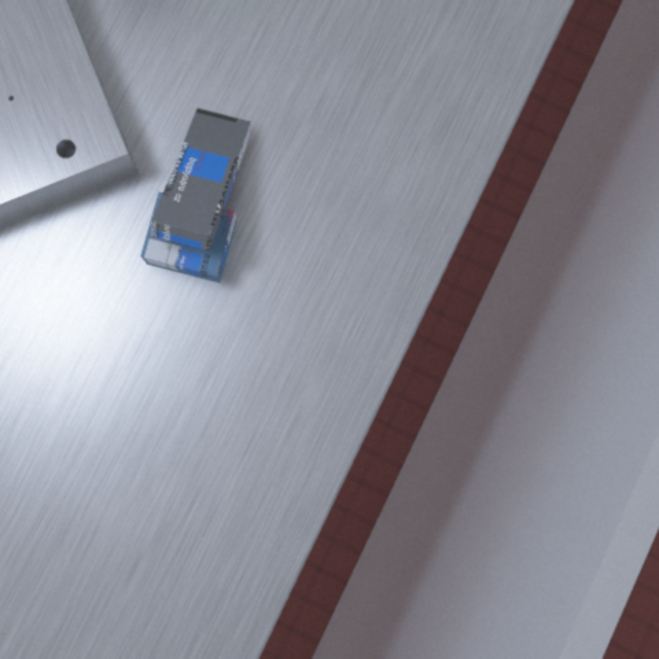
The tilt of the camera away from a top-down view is 7°.
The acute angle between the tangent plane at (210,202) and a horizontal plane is 25°.
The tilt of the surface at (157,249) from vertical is 90°.
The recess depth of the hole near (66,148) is 2.2 centimeters.
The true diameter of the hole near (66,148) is 1.5 centimeters.
